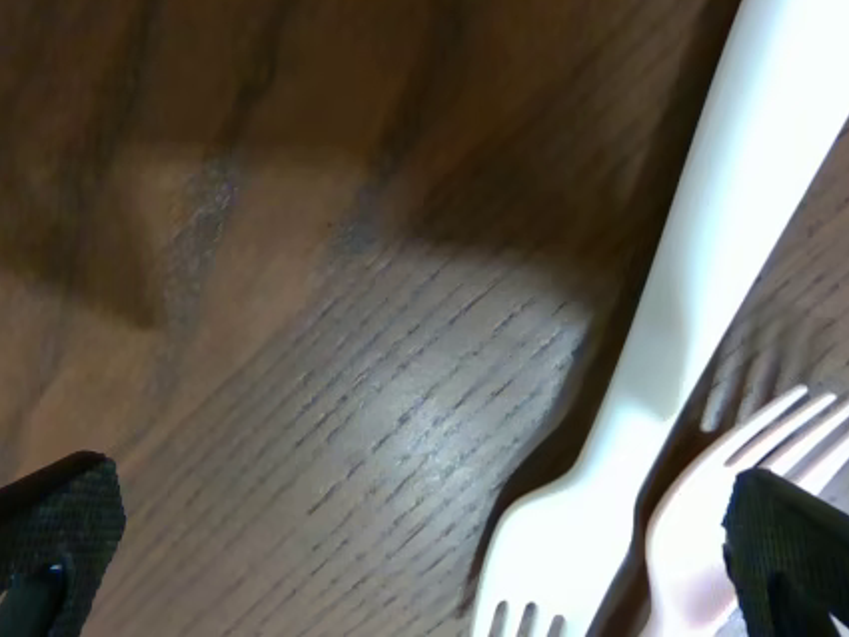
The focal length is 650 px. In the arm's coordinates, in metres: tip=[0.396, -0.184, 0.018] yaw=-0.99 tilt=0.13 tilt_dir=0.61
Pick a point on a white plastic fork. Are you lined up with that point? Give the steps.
White plastic fork: at (692, 590)
Spot straight below the gripper: (418, 416)
Error right in the picture ≈ 0.055 m
Error up in the picture ≈ -0.036 m
Picture right, in the arm's axes = (cos(yaw), sin(yaw)) = (cos(-0.99), sin(-0.99)) = (0.549, -0.836)
Picture up, in the arm's axes = (-sin(yaw), cos(yaw)) = (0.836, 0.549)
Move = error right * picture right + error up * picture up = 0.055 * (0.549, -0.836) + (-0.036) * (0.836, 0.549) = (0.000, -0.066) m
Target = tip + move = (0.396, -0.184) + (0.000, -0.066) = (0.396, -0.250) m
Distance to move = sqrt(0.000^2 + (-0.066)^2) = 0.066 m
Lined up (within 0.02 m)? 0.066 >= 0.02, so no
